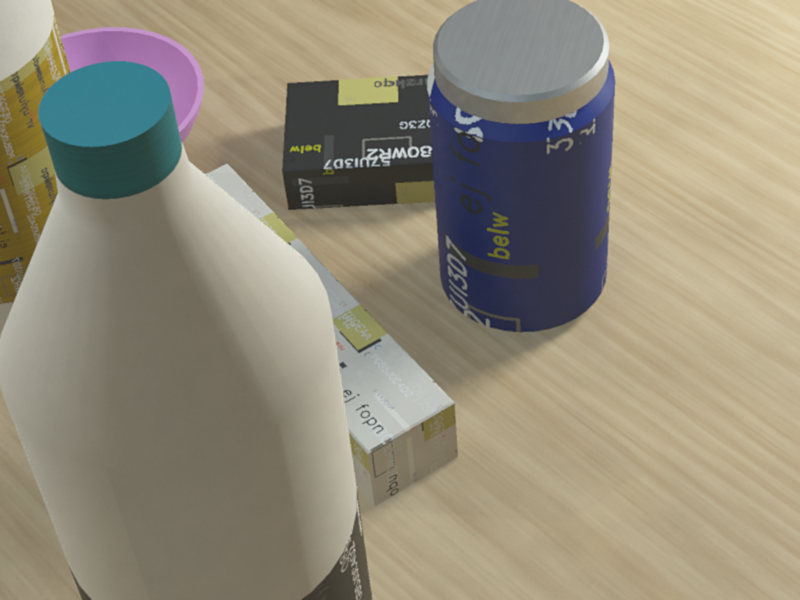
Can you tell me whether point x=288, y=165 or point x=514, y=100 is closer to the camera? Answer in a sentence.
Of point x=288, y=165 and point x=514, y=100, the one in front from the camera's view is point x=514, y=100.

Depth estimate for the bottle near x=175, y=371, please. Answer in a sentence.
The range from the camera to the bottle near x=175, y=371 is 37.7 centimeters.

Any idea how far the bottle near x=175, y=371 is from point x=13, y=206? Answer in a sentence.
Between the bottle near x=175, y=371 and point x=13, y=206, the distance is 30.7 centimeters.

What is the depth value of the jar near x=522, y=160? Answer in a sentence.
The scene depth at the jar near x=522, y=160 is 63.4 centimeters.

